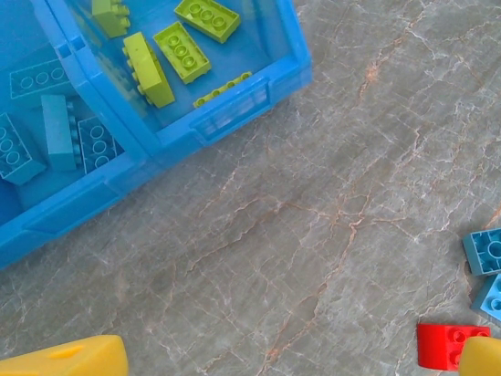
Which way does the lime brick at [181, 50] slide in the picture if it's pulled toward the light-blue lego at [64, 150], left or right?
left

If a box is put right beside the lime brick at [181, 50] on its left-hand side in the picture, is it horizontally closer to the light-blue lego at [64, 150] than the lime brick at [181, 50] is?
yes

